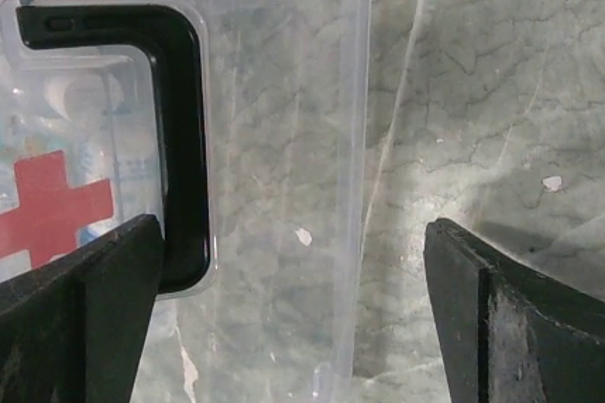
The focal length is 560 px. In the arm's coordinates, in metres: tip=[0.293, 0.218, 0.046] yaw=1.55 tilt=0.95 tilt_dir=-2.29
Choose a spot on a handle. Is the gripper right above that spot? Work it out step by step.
Handle: pixel (151, 28)
Where the gripper would land: (387, 188)
Gap right in the picture ≈ -0.030 m
Gap up in the picture ≈ 0.049 m
Picture right, in the arm's axes = (cos(yaw), sin(yaw)) = (cos(1.55), sin(1.55)) = (0.021, 1.000)
Picture up, in the arm's axes = (-sin(yaw), cos(yaw)) = (-1.000, 0.021)
Move = gap right × picture right + gap up × picture up = -0.030 × (0.021, 1.000) + 0.049 × (-1.000, 0.021) = (-0.050, -0.029) m
Goal = tip + move = (0.293, 0.218) + (-0.050, -0.029) = (0.243, 0.189) m
Distance to move = √((-0.050)² + (-0.029)²) = 0.058 m
Lined up (within 0.02 m)? 0.058 ≥ 0.02, so no
